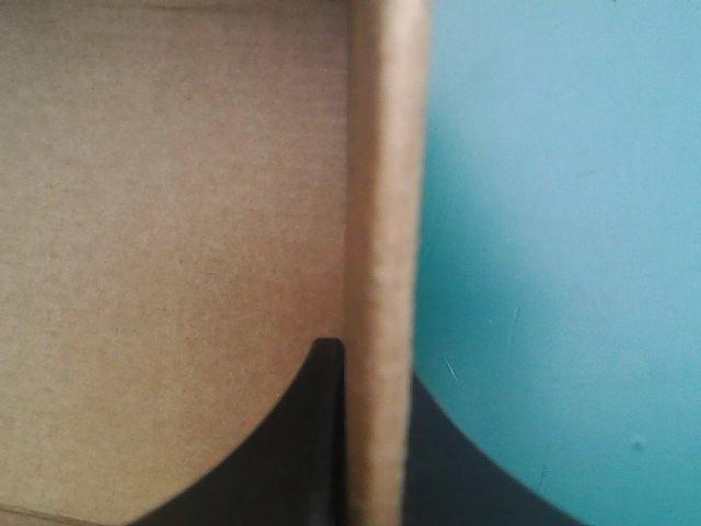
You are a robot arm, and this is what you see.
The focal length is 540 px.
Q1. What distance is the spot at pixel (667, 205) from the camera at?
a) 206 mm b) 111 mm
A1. a) 206 mm

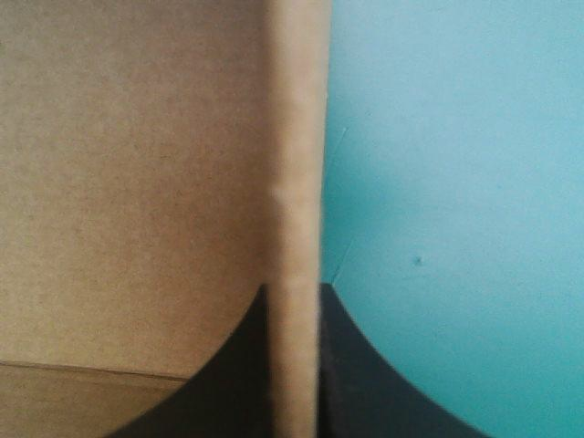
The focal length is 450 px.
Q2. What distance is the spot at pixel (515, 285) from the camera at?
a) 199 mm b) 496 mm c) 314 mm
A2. a) 199 mm

